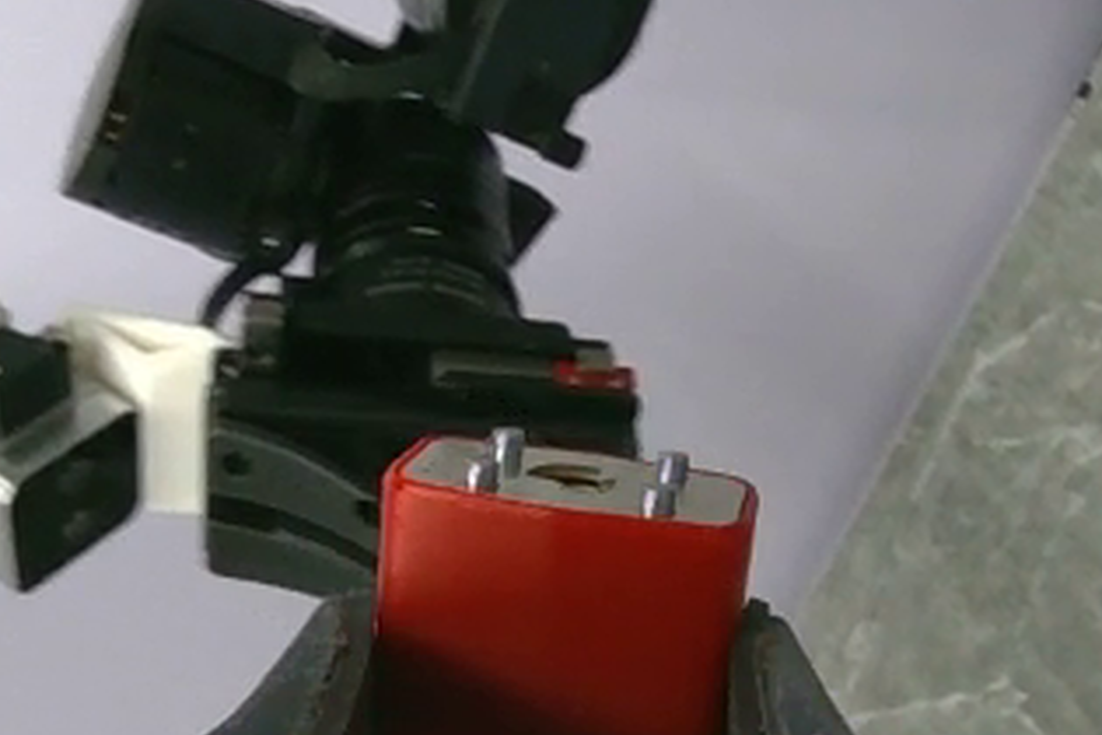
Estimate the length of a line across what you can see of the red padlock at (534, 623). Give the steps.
Real span ≈ 3.1 cm
Endpoints: (379, 600), (729, 652)
Span in pixels = sqrt((729 - 379)^2 + (652 - 600)^2) = 354 px
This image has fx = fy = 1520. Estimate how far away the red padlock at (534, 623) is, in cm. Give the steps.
Distance = focal length * real span / span in pixels = 1520 * 3.1 / 354 = 13.3 cm
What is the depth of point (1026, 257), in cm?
83.9
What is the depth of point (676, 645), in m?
0.13
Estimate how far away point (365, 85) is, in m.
0.39
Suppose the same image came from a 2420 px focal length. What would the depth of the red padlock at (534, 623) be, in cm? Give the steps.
Distance = focal length * real span / span in pixels = 2420 * 3.1 / 354 = 21.2 cm
